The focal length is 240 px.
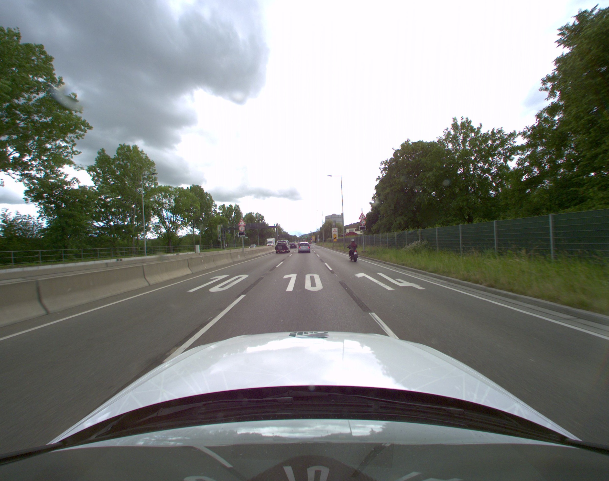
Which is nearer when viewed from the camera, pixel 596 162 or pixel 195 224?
pixel 596 162

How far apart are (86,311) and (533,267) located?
1266 cm

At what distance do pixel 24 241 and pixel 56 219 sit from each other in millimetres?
4887

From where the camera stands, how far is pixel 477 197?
23.7 metres

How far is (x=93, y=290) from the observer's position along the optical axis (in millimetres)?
6756

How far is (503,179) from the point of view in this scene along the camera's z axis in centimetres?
2196

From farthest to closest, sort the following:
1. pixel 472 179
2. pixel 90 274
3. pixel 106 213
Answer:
pixel 106 213, pixel 472 179, pixel 90 274

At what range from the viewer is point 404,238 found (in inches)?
844

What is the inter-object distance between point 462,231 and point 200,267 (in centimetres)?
1511

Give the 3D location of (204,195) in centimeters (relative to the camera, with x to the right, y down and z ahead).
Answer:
(-2639, -1173, 6295)

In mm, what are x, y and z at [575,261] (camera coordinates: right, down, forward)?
(8031, 606, 6987)

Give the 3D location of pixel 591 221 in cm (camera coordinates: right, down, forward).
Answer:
(880, -57, 723)

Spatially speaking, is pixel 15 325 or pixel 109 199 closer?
pixel 15 325

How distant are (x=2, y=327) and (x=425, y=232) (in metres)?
19.8

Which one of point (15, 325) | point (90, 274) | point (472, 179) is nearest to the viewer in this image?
point (15, 325)

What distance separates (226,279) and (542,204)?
19.4 meters

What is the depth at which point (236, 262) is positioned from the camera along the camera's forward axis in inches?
745

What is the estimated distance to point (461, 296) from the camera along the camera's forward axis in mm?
6215

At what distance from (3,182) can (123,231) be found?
56.3ft

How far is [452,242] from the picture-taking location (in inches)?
564

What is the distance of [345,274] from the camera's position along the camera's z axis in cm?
1075

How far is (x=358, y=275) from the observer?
10557 mm

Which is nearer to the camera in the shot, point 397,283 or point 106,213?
point 397,283
